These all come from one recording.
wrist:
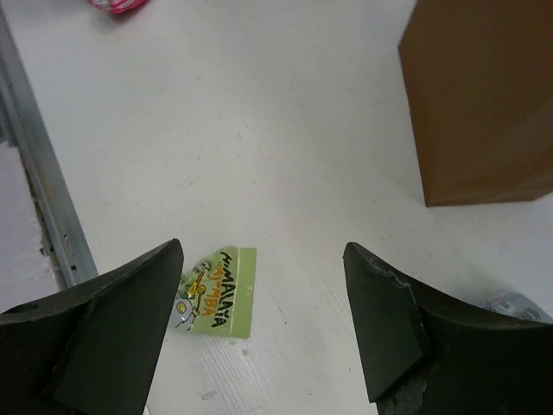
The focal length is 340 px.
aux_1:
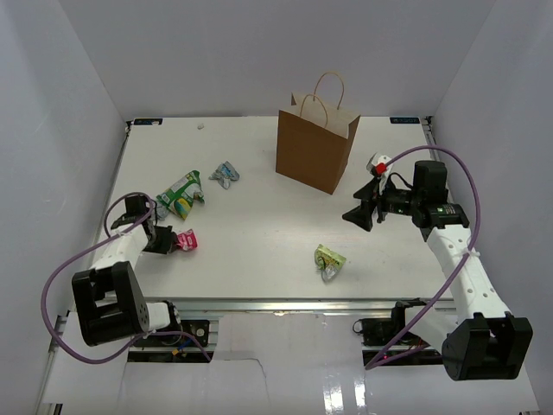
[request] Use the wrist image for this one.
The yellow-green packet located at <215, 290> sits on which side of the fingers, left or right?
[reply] left
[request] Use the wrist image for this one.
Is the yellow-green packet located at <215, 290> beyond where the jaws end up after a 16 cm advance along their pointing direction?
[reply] no
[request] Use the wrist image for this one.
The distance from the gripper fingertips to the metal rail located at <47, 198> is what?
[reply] 37.6 cm
